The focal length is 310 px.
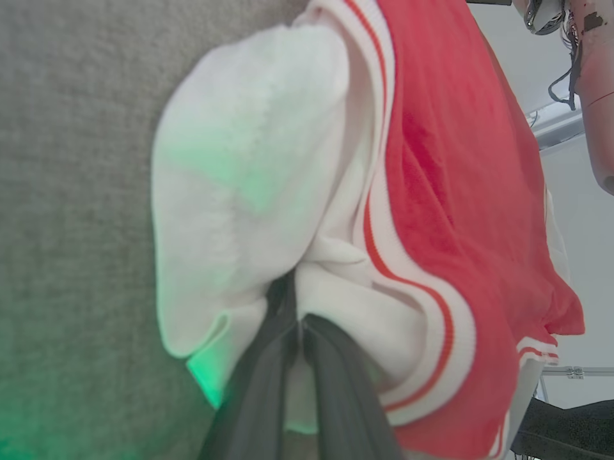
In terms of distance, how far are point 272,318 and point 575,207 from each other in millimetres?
1697

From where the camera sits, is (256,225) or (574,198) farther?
(574,198)

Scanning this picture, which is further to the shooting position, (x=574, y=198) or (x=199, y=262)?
(x=574, y=198)

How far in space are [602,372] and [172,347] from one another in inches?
63.02

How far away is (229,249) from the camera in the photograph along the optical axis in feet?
0.206

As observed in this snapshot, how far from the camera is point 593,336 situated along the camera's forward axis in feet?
3.738

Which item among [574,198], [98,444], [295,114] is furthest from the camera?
[574,198]

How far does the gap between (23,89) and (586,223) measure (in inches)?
67.86

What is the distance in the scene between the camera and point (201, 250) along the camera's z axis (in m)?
0.060

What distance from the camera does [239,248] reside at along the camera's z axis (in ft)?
0.211

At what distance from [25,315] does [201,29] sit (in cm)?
6.3

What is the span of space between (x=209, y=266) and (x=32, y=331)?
2.8 centimetres

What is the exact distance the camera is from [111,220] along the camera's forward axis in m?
0.051

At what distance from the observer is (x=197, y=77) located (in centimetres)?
6.1

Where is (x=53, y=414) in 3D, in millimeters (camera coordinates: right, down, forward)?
(-38, 27, 43)

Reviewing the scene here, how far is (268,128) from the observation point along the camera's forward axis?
0.064m

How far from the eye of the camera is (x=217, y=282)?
62 mm

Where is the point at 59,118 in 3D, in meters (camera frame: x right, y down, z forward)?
(-0.038, -0.017, 0.047)

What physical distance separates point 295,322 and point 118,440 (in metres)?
0.040

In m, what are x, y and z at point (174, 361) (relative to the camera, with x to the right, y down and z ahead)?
(-0.026, 0.026, 0.059)

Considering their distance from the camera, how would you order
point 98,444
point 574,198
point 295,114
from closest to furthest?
point 98,444
point 295,114
point 574,198

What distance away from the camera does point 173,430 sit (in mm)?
58

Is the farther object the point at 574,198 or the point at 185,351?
the point at 574,198
